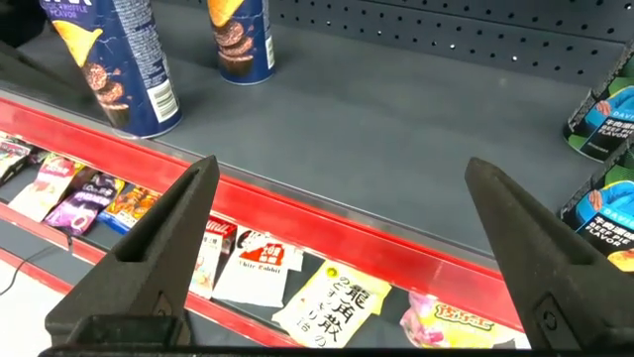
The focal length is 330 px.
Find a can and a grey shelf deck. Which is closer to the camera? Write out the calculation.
Can: at (106, 28), depth: about 22.6 cm
Grey shelf deck: at (369, 120), depth: about 32.8 cm
Depths: 22.6 < 32.8
Closer: can
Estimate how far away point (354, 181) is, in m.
0.268
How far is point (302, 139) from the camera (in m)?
0.305
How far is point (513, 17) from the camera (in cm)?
36.7
